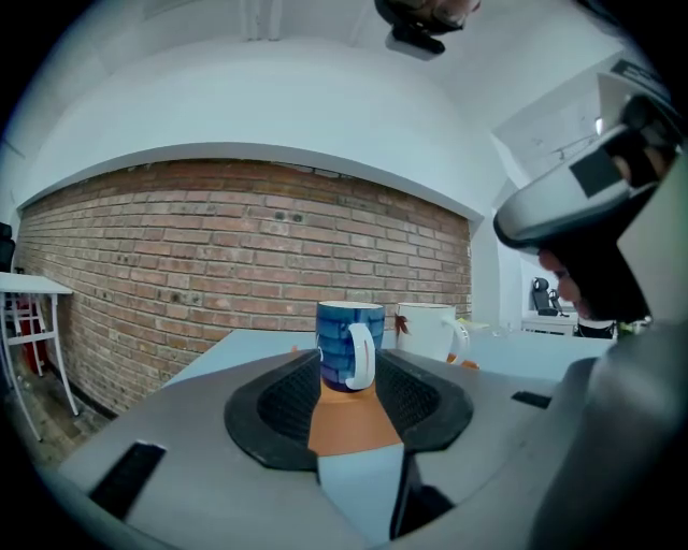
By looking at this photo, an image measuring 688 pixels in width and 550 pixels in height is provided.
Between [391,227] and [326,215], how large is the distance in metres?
0.303

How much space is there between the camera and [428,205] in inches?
31.63

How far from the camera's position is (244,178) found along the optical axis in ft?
1.758

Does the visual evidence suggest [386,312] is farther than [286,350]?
Yes

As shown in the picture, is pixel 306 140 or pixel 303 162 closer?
pixel 306 140

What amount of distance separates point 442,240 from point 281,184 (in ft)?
2.763

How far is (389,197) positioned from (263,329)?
0.785 metres

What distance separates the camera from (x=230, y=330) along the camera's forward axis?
487 mm

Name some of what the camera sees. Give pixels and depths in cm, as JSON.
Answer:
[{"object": "blue cup", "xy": [347, 345], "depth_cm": 13.9}, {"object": "white cup", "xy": [427, 331], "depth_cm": 16.7}]

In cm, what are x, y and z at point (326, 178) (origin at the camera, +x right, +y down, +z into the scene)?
(-9.0, -40.9, 64.0)

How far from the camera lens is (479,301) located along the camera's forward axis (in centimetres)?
79.7

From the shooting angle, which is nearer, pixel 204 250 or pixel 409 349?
pixel 409 349

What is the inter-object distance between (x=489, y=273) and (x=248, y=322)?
3.942 feet

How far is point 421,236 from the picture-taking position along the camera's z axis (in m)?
0.767

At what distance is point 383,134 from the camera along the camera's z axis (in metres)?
0.592

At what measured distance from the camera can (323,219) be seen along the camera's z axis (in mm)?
623

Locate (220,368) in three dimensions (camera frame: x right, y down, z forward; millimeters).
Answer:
(-247, 188, 244)

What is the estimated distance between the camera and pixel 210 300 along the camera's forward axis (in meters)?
0.474
